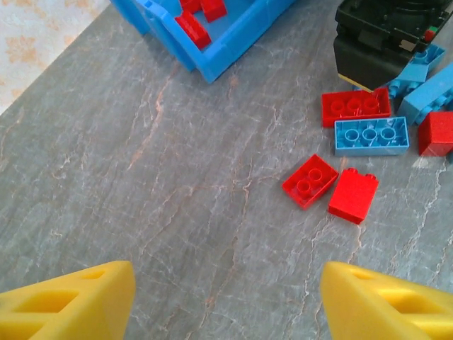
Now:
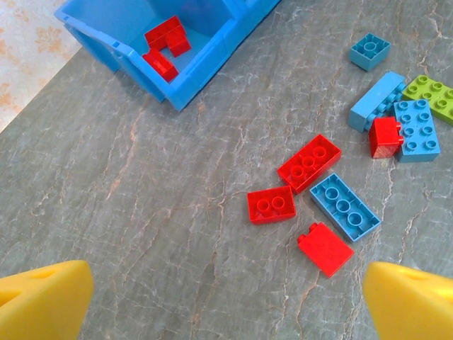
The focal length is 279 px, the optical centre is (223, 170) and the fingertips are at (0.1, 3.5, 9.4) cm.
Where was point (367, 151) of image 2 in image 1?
[414, 148]
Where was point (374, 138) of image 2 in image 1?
[425, 134]
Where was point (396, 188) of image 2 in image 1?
[443, 192]
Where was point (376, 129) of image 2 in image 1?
[431, 123]
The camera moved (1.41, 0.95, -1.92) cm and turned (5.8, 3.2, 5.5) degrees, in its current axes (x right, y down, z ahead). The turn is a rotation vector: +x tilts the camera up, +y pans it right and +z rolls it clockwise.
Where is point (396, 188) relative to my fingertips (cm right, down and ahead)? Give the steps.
Match in image 1: (443, 192)
Lens distortion: small
Corrected for the turn = (443, 192) rotated by (-5.8, -3.2, -5.5) degrees = (423, 199)
Disparity in x = 423 - 396 = 27 px
Pixels from centre = 423 - 223 = 200 px
Depth = (focal length × move right - pixels from centre × move ahead) / disparity = (279 × 1.41 - 200 × (-1.92)) / 27 = (393.39 - (-384)) / 27 = 777.39 / 27 = 28.8 cm
Right of the camera ≈ 18.0 cm
Down from the camera ≈ 1.8 cm
From the fingertips = (right, down, depth) - fingertips = (18.0, 1.8, 28.8) - (0.1, 3.5, 9.4) = (17.9, -1.7, 19.4) cm
If I closed now, would that point be between the fingertips? no
